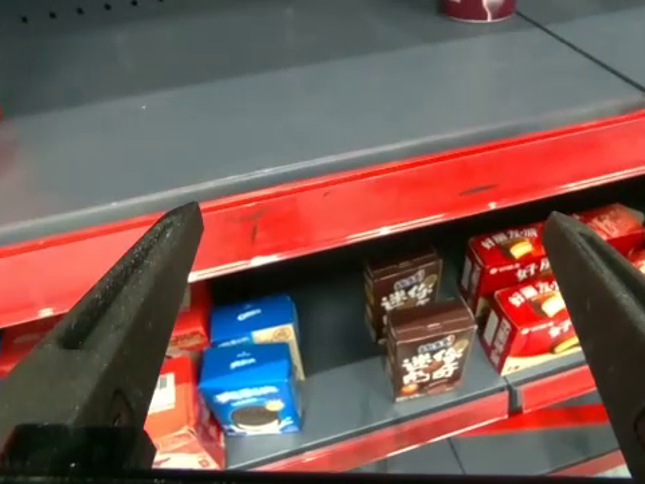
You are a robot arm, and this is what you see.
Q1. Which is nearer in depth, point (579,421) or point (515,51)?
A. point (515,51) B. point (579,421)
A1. A

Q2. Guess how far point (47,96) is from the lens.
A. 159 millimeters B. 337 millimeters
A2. B

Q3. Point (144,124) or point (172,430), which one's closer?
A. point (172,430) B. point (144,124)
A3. B

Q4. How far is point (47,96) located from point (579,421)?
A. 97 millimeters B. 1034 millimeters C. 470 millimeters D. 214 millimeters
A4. B

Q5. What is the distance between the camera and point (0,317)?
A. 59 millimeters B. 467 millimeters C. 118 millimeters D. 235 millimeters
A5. D

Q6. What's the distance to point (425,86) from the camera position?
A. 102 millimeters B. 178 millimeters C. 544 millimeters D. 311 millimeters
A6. D

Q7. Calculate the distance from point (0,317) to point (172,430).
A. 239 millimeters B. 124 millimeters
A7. A

